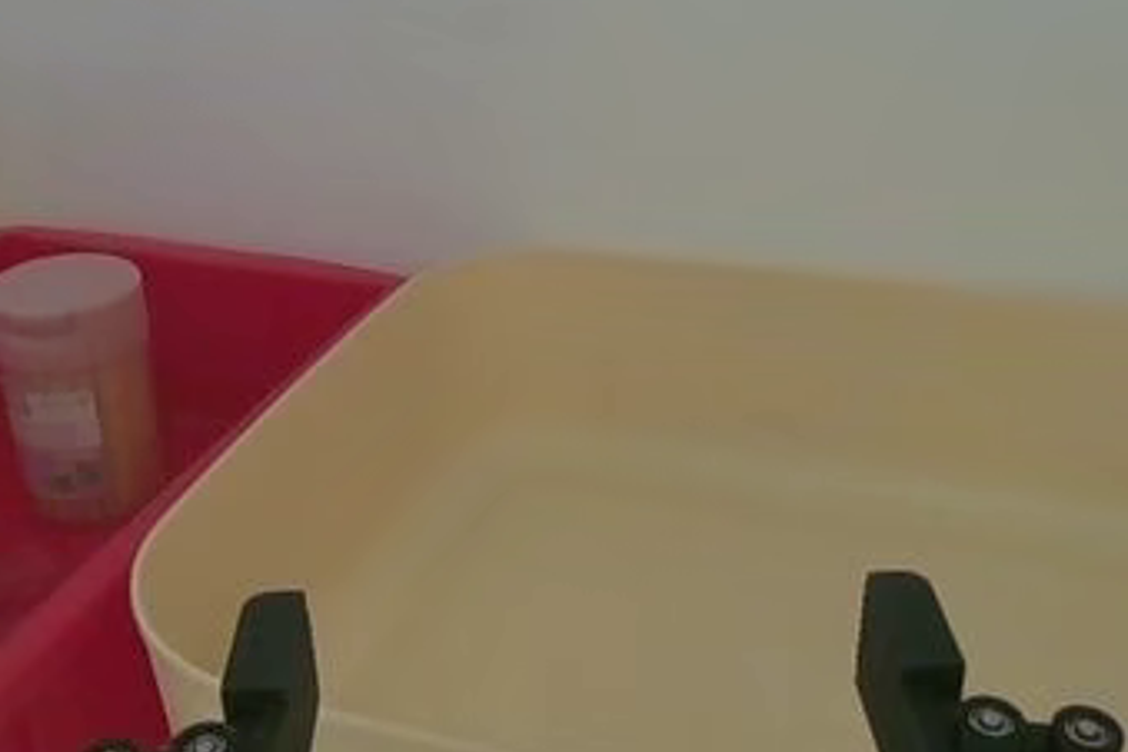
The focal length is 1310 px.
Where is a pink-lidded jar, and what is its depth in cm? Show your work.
Location: (68, 321)
Edge pixels: (57, 259), (100, 521)
Apparent span = √((100 - 57)² + (521 - 259)²) = 266 px
Actual span ≈ 8.9 cm
Distance = focal length × actual span / apparent span = 1310 × 8.9 / 266 = 43.8 cm
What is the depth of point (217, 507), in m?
0.333
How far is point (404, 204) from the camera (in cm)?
48.9
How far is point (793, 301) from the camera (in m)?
0.449
